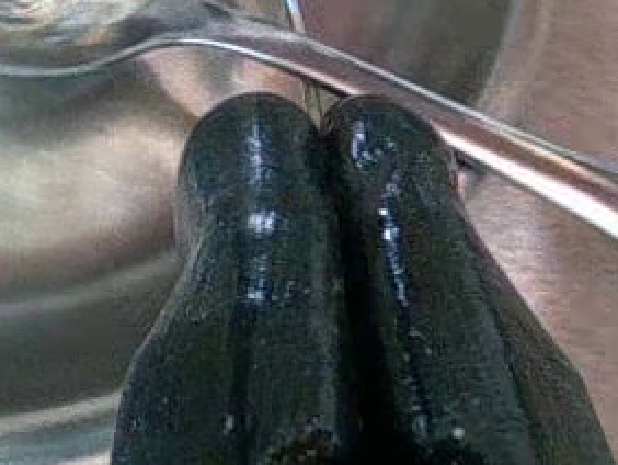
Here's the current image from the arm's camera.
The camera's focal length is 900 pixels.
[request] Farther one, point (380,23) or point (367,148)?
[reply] Point (380,23)
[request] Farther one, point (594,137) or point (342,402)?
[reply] Point (594,137)
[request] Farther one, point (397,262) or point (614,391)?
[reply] Point (614,391)
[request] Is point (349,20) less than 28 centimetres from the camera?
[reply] Yes
